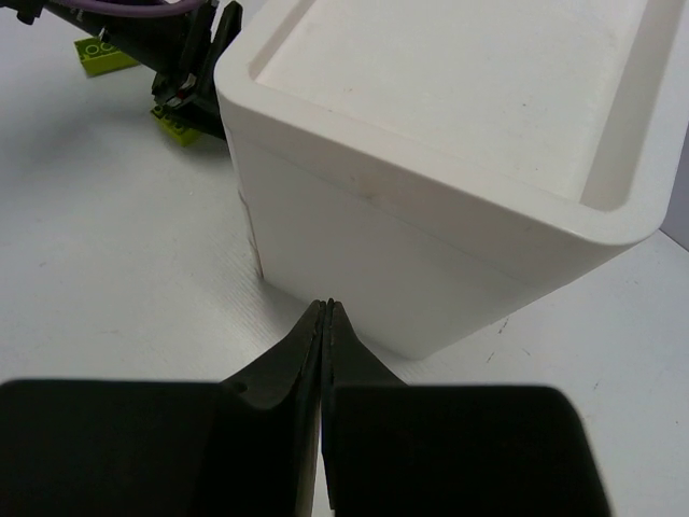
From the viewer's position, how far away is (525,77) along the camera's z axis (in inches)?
8.34

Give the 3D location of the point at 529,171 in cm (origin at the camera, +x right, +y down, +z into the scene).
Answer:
(8.5, -4.3, 19.2)

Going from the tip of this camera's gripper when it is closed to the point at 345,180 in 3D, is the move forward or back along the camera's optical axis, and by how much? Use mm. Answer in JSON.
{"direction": "forward", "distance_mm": 41}

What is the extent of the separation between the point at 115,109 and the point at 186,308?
250mm

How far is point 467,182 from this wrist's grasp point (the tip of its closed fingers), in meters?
0.073

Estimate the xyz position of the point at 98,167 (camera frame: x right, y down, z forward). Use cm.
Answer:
(-25.8, -10.2, 43.8)

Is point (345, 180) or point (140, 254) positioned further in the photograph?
point (140, 254)

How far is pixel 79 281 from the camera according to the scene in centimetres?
39.5

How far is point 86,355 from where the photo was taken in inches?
14.66

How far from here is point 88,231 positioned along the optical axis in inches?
16.26

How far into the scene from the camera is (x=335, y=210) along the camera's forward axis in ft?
0.716

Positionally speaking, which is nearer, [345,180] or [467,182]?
[467,182]

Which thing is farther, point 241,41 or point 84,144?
point 84,144

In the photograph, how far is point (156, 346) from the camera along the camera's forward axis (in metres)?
0.382

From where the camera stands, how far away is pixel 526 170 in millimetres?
193

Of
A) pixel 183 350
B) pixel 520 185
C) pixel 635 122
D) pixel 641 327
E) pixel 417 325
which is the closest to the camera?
pixel 520 185

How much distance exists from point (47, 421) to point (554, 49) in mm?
265

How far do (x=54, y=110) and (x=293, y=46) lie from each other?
15.53 inches

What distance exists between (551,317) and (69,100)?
1.874 feet

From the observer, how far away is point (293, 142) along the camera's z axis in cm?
18.3

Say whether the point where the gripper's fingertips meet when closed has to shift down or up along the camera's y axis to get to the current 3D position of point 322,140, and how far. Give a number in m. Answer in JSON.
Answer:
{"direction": "up", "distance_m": 0.068}

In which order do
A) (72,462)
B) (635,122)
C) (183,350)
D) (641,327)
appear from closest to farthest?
(72,462)
(635,122)
(183,350)
(641,327)

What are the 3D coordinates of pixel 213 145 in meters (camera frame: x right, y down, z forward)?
(-0.144, -0.131, 0.462)

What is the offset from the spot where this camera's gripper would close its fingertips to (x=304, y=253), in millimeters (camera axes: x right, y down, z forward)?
(-22, -24, 144)

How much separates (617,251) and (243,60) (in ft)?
0.563

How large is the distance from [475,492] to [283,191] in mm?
209

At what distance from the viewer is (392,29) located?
214 millimetres
